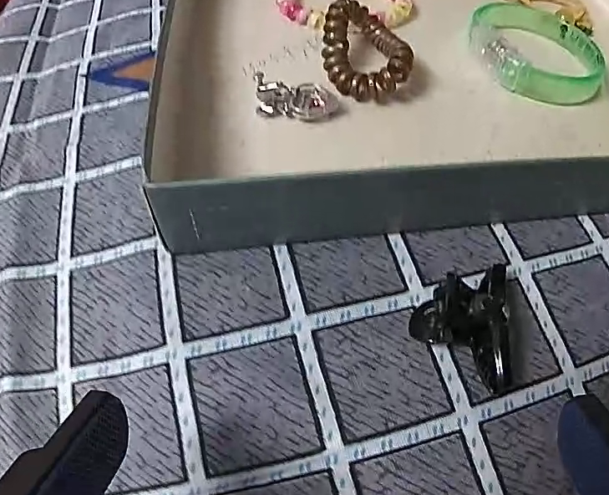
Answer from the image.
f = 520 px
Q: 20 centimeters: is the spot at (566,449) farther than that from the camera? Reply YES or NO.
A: NO
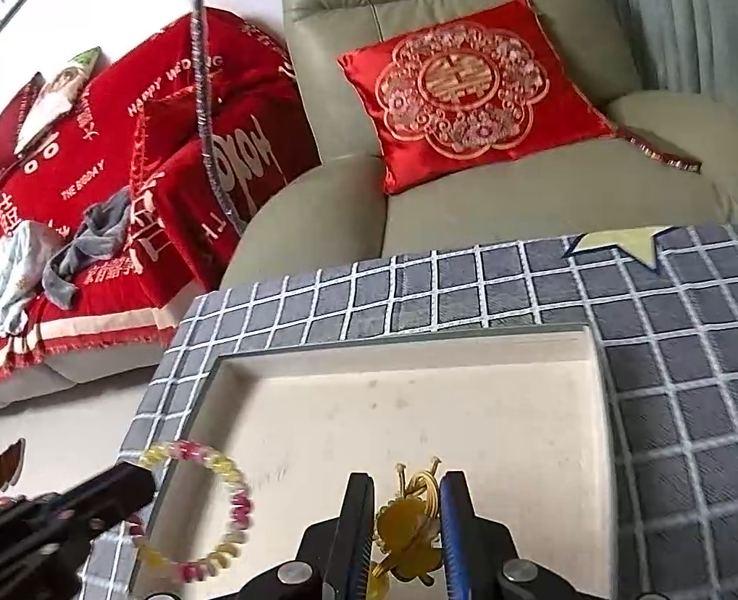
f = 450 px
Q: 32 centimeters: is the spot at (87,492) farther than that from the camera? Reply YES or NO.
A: NO
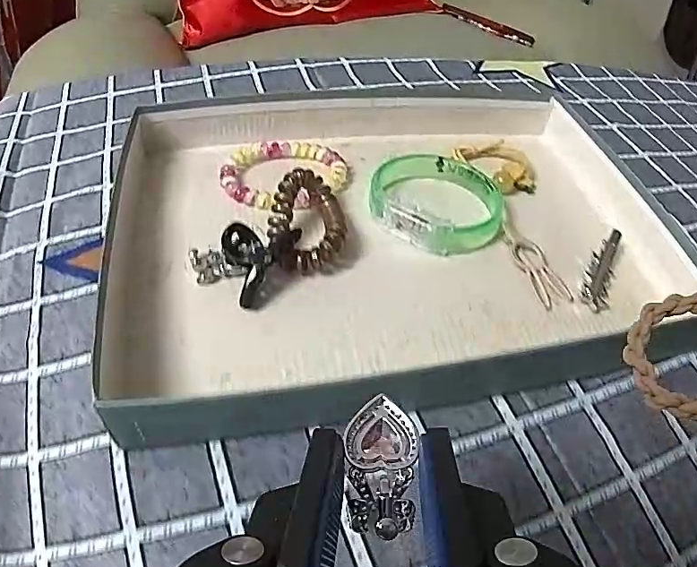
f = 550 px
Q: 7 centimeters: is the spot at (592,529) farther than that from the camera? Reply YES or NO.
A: YES
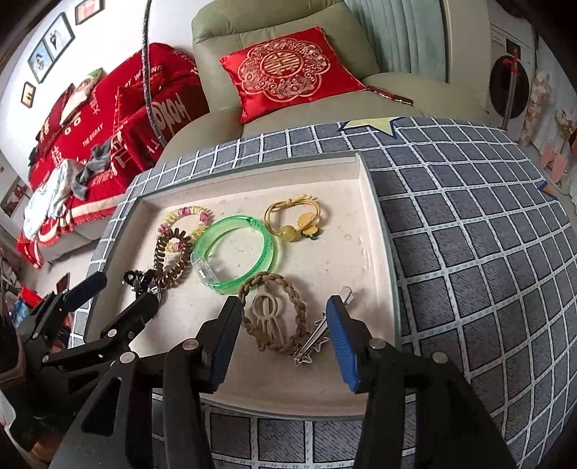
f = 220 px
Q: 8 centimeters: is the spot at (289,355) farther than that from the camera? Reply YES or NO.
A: YES
